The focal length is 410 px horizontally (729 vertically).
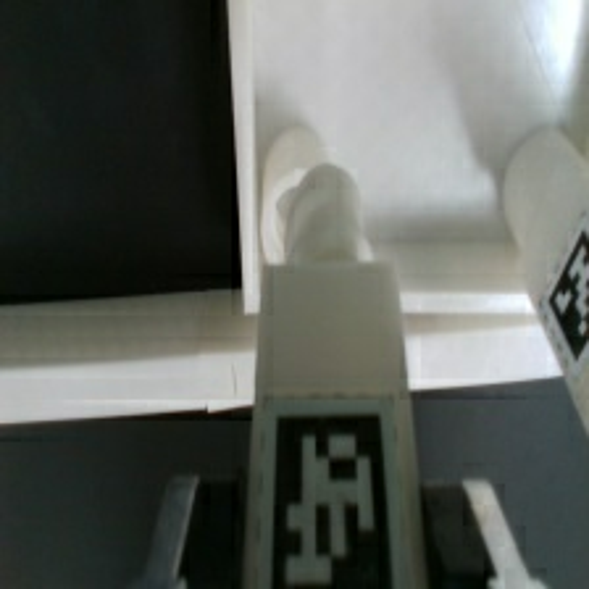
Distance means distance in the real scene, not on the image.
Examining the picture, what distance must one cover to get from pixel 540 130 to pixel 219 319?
6.48 inches

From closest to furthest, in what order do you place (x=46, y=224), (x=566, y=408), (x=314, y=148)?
1. (x=314, y=148)
2. (x=46, y=224)
3. (x=566, y=408)

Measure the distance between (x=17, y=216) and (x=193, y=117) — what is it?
0.097 m

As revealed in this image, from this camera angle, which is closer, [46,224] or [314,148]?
[314,148]

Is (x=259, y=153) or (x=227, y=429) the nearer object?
(x=259, y=153)

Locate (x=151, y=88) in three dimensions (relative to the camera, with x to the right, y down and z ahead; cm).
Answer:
(-6.7, -5.1, 18.8)

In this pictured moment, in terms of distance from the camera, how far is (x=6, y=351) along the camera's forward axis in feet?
0.692

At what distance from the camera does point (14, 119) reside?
0.630ft

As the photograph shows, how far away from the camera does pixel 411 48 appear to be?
0.600ft

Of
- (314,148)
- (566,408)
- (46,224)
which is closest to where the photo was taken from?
(314,148)

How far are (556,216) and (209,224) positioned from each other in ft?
0.514

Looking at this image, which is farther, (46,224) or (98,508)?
(98,508)

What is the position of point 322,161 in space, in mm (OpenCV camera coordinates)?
(10, -32, 187)

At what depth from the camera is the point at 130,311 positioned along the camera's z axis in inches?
8.73

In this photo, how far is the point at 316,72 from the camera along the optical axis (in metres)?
0.185

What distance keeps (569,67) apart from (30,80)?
241mm

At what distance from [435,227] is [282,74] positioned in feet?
0.294

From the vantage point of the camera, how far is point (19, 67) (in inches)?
7.24

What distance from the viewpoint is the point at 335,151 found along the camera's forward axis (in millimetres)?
199

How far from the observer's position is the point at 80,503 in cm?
28.2

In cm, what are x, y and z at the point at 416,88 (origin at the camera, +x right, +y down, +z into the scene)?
(5.4, -5.2, 18.9)

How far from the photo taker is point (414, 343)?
20.3 cm

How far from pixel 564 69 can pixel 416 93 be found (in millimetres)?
65
